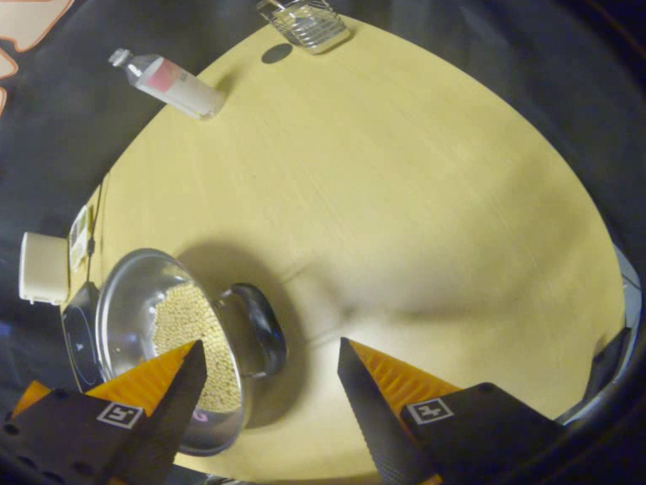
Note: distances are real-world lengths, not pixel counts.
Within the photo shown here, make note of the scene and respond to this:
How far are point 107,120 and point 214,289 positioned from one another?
47.0 centimetres

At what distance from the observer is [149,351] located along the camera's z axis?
28.8 centimetres

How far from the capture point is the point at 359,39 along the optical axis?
263 millimetres

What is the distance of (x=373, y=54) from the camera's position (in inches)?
9.95

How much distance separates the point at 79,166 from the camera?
16.34 inches

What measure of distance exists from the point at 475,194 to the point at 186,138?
411 mm

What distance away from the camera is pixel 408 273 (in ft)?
0.694

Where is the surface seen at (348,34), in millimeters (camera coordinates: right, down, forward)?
(54, -311, 257)

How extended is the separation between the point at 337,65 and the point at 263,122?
12.9cm

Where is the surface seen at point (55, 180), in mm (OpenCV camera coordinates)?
(-639, -172, 396)

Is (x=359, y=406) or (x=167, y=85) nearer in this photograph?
(x=359, y=406)

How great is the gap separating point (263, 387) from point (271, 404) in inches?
0.93

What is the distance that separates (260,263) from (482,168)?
23.6 cm

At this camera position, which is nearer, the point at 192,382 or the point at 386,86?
the point at 192,382

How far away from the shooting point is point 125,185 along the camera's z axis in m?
0.430

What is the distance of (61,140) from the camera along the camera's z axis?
1.067 feet

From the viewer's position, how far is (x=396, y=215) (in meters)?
0.223

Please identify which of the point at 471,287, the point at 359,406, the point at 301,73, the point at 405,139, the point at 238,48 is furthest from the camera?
the point at 238,48

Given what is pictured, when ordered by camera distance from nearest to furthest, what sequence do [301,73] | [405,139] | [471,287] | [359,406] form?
1. [359,406]
2. [471,287]
3. [405,139]
4. [301,73]

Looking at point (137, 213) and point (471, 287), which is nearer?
point (471, 287)

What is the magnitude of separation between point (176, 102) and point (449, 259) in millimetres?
389

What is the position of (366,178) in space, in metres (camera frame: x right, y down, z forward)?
(0.041, -0.065, 0.239)

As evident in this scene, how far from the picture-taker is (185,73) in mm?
264
